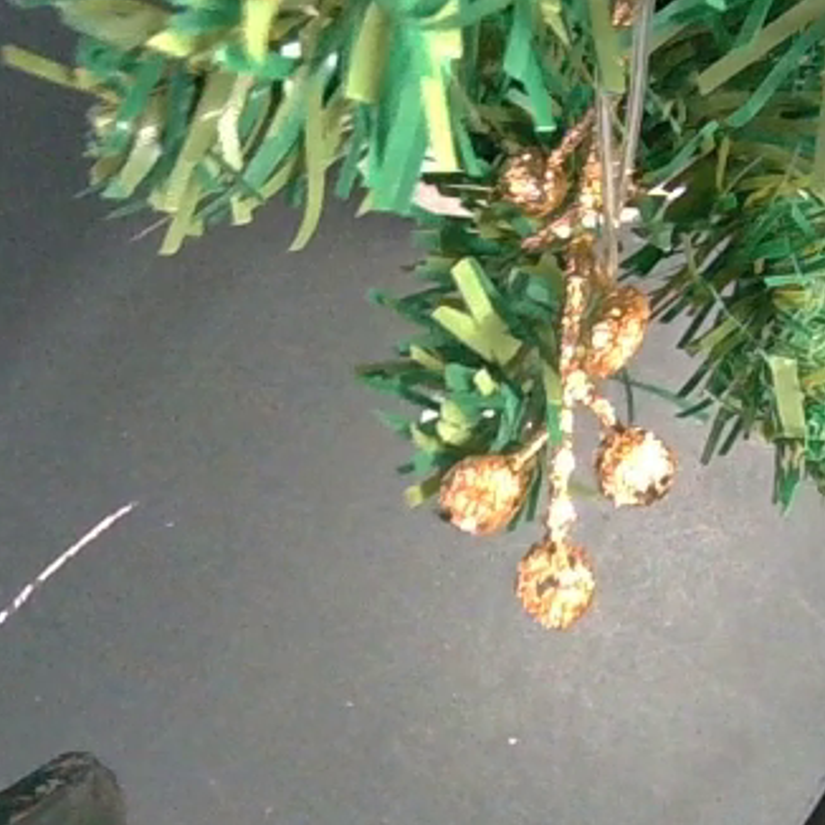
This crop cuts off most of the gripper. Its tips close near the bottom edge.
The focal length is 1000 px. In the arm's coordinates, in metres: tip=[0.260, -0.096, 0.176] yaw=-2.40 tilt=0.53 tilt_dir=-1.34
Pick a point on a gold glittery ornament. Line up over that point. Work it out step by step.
Gold glittery ornament: at (558, 573)
Spot straight below the gripper: (318, 601)
Offset right in the image ≈ 0.010 m
Offset up in the image ≈ 0.022 m
Image right, in the arm's axes = (cos(yaw), sin(yaw)) = (cos(-2.40), sin(-2.40)) = (-0.737, -0.675)
Image up, in the arm's axes = (-sin(yaw), cos(yaw)) = (0.675, -0.737)
Move = offset right × image right + offset up × image up = 0.010 × (-0.737, -0.675) + 0.022 × (0.675, -0.737) = (0.007, -0.023) m
Goal = tip + move = (0.260, -0.096) + (0.007, -0.023) = (0.267, -0.119) m
Length of the move = √(0.007² + (-0.023)²) = 0.024 m
Lined up before moving (within 0.02 m)? 0.024 ≥ 0.02, so no
